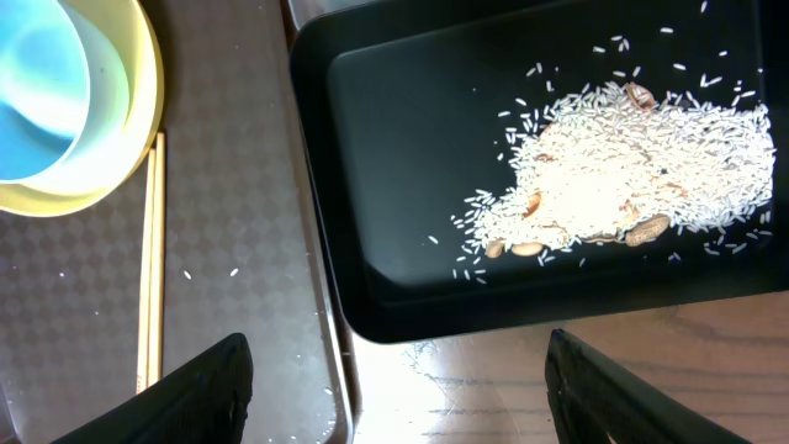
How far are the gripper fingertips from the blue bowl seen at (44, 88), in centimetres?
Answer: about 32.4 centimetres
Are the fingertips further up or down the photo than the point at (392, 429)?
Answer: up
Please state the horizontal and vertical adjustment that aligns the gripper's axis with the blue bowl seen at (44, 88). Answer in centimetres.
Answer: left 24.0 centimetres and up 4.1 centimetres
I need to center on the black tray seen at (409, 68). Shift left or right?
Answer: right
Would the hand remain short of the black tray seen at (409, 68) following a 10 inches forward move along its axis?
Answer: no
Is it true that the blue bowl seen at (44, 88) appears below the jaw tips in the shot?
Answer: no
